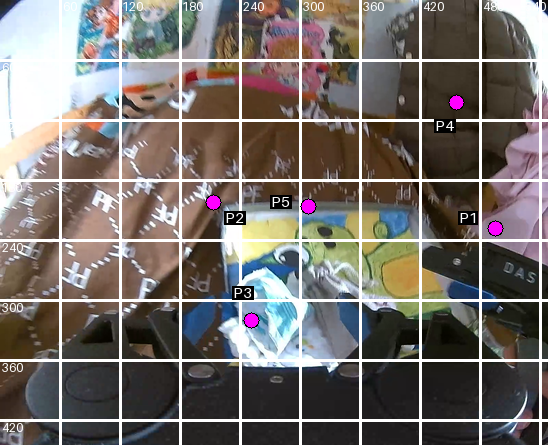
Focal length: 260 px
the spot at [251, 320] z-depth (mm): 264
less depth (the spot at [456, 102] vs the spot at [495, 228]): spot at [495, 228]
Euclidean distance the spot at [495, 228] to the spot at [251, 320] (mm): 485
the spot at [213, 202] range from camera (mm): 382
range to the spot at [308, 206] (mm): 419
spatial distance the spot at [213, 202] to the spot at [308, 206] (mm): 154
